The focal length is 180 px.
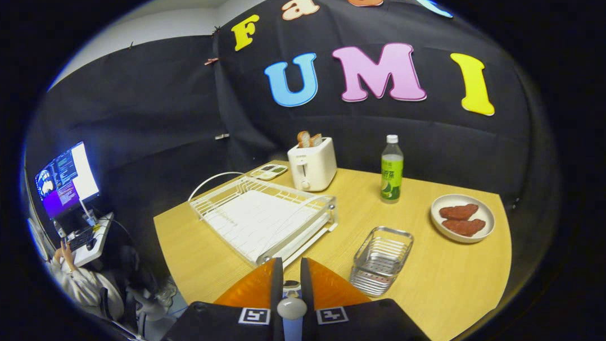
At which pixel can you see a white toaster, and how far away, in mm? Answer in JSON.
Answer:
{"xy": [312, 164], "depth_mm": 577}

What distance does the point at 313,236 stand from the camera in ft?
1.322

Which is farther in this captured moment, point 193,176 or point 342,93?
point 193,176

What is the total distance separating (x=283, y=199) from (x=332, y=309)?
54.2cm

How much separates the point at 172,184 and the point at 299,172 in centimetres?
85.7

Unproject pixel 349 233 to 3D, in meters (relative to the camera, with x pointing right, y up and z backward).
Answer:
(0.112, -0.171, -0.404)

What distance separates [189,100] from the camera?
945 millimetres

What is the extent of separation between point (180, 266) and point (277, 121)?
0.882 m

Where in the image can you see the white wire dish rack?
(261, 214)

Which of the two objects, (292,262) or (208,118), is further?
(208,118)

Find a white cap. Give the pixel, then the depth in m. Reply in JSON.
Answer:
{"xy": [392, 139], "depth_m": 0.430}

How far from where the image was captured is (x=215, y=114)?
1093 millimetres

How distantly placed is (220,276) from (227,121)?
1.097 meters

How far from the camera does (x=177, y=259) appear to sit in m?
0.349

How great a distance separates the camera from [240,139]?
45.73 inches

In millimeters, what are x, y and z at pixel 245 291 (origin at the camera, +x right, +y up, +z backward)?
(-32, -78, -79)

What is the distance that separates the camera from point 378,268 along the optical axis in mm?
270

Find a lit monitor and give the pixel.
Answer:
[66, 179]

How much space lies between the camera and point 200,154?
1056 millimetres

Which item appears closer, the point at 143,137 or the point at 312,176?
the point at 312,176

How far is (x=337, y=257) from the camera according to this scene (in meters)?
0.338

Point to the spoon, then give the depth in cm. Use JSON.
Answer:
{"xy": [292, 308], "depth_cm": 6.2}

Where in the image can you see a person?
[81, 282]
